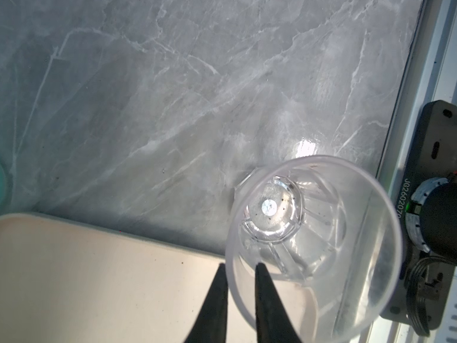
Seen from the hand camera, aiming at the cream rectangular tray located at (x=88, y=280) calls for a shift down.
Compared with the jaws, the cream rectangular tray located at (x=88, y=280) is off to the left.
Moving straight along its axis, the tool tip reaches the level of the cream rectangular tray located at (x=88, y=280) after 4.4 cm.
